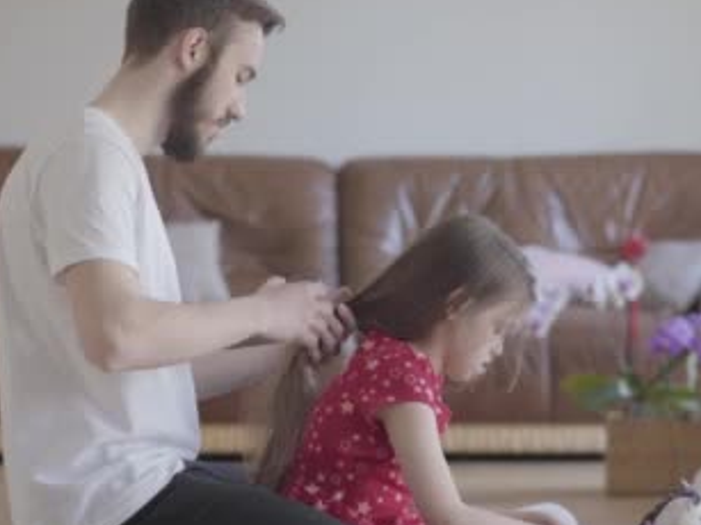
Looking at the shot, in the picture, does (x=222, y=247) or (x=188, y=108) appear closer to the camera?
(x=188, y=108)

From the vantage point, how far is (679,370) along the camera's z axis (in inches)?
194

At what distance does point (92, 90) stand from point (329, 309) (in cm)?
389

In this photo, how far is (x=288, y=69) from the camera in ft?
20.6

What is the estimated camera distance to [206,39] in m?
2.40

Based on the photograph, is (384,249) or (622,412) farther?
(384,249)

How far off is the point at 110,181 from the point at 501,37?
412cm

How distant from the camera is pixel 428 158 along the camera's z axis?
19.9ft

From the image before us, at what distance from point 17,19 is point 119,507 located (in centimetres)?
408

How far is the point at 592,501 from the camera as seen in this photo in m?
4.46

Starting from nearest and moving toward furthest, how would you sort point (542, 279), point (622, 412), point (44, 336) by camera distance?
point (44, 336), point (622, 412), point (542, 279)

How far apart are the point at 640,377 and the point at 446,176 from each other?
5.10 ft

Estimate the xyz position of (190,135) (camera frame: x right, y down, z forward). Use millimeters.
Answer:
(-207, -164, 2425)

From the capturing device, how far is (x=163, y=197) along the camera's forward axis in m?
5.96

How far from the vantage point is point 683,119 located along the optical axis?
20.7 ft

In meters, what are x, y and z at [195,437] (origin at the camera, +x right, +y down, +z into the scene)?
(-0.21, 0.24, 2.55)

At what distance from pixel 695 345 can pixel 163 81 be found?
7.77ft

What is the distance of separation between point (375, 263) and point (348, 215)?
20cm

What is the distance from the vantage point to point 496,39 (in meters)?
6.30

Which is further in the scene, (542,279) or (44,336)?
(542,279)

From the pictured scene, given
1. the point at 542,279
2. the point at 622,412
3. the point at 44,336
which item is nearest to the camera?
the point at 44,336

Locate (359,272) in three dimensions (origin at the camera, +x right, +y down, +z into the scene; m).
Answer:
(0.03, 0.03, 5.92)

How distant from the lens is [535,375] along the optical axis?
5.35 meters
